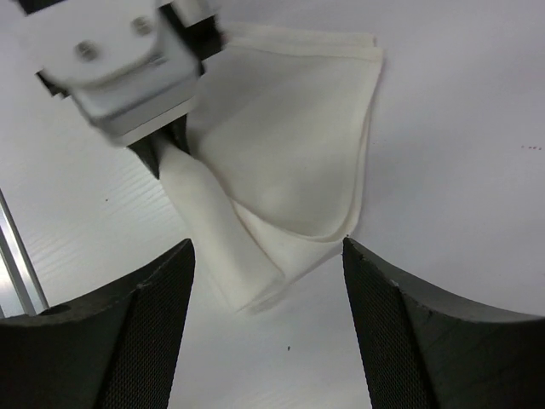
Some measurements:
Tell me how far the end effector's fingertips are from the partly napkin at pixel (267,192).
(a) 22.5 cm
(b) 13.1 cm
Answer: b
